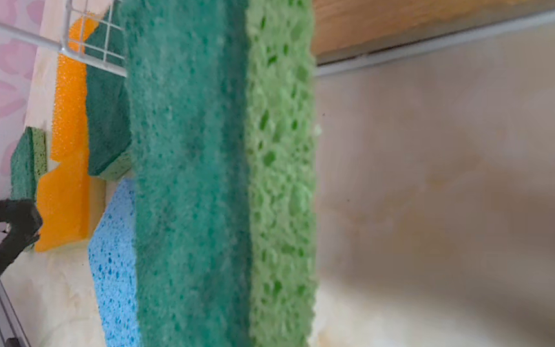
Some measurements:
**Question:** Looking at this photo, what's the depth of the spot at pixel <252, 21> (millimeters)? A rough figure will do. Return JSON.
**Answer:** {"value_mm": 78}

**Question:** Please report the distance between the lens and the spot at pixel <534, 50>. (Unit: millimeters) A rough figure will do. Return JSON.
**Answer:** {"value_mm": 136}

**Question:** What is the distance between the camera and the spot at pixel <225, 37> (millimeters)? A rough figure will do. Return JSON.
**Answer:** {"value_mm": 77}

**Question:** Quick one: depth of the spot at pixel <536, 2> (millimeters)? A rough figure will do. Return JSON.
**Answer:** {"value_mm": 127}

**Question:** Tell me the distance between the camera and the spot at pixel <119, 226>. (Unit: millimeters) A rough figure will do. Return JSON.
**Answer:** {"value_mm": 283}

